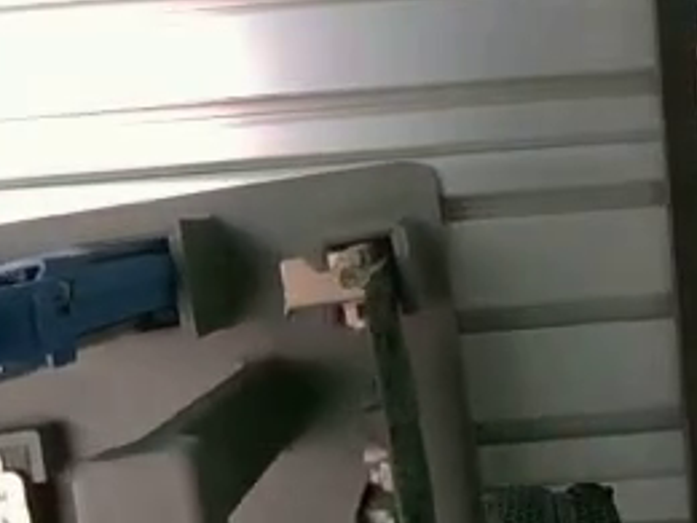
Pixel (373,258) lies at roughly 320 mm from the camera.
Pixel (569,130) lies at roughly 364 mm from the camera.
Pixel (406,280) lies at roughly 334 mm from the camera.
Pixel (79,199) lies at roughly 387 mm from the camera.
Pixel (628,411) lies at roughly 369 mm from the camera.
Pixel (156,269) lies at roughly 324 mm from the camera.
